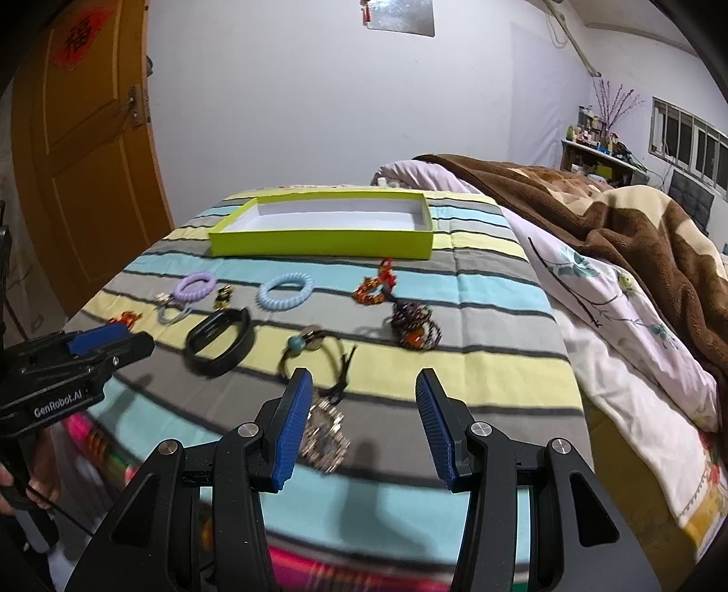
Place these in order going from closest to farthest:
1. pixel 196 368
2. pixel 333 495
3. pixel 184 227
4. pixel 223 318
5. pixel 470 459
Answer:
1. pixel 470 459
2. pixel 333 495
3. pixel 196 368
4. pixel 223 318
5. pixel 184 227

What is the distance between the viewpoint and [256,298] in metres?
0.257

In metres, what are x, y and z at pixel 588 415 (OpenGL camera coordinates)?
(0.331, -0.161, -0.285)

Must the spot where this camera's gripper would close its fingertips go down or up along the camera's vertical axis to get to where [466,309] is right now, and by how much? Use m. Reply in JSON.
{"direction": "up", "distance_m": 0.034}

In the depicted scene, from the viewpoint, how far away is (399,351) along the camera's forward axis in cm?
20.1

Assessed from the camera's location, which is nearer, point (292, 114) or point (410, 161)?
point (410, 161)

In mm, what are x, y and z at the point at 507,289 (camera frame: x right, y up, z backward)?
(142, 16, -248)

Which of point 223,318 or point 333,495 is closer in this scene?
point 333,495

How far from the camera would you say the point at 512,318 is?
21.8cm

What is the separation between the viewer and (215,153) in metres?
1.084

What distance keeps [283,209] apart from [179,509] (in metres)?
0.446

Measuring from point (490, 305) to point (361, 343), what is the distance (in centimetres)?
12.1

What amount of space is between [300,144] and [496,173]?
3.149 feet

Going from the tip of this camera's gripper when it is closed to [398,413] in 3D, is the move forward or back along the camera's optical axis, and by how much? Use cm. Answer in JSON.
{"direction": "forward", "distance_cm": 3.1}

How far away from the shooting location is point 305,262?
0.993 ft

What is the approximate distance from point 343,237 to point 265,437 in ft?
0.803

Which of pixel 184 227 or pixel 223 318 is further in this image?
pixel 184 227

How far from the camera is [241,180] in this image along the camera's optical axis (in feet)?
3.976

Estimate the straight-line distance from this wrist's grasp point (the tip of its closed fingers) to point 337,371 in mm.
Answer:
63

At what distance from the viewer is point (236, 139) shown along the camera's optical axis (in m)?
1.078

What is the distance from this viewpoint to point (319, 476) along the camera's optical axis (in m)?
0.128

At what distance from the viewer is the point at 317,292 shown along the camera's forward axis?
260 mm

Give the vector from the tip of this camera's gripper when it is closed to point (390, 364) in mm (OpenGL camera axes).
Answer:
(18, -4, -63)

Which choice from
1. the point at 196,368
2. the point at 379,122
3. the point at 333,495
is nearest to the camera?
the point at 333,495

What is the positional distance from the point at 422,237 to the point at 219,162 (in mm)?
1297

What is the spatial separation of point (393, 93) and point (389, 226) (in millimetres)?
1260

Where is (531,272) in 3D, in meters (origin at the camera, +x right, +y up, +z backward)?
(0.192, 0.038, -0.275)
